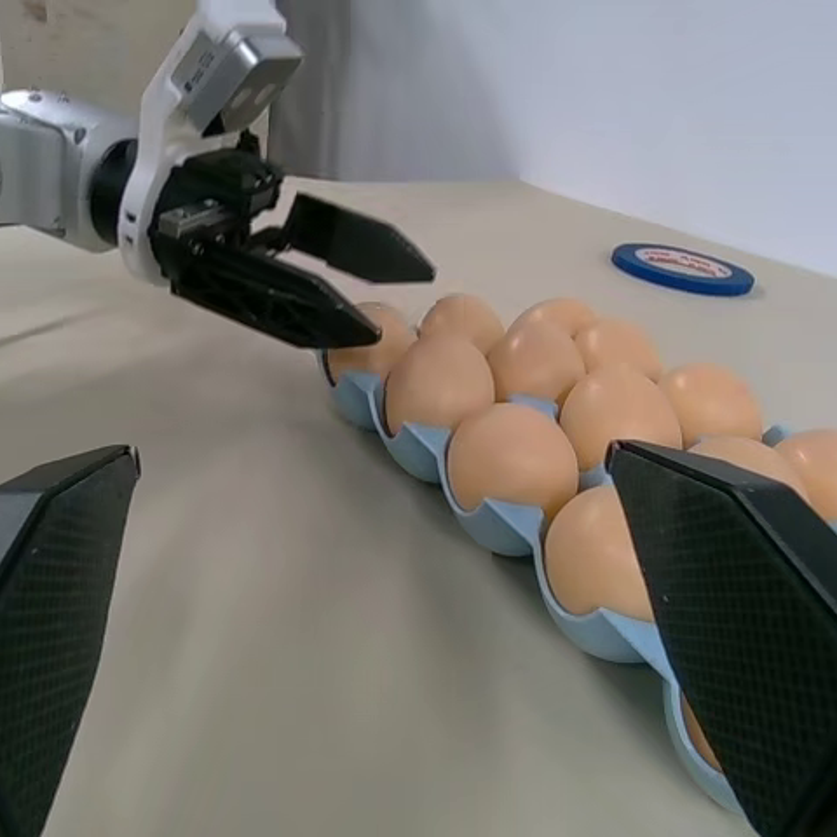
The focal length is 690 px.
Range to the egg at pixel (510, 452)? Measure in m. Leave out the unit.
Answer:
0.227
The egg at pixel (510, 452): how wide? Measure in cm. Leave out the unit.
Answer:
4.3
